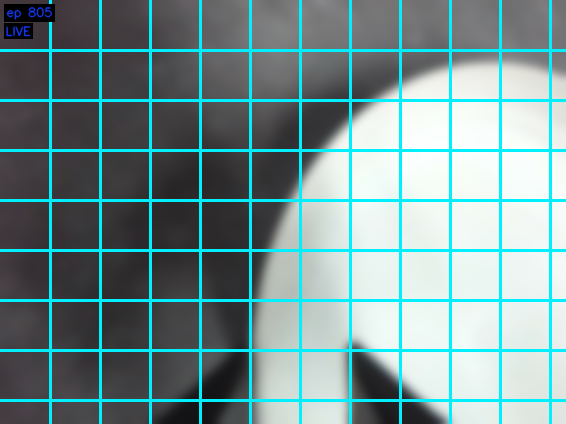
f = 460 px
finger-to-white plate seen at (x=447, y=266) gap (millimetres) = 84
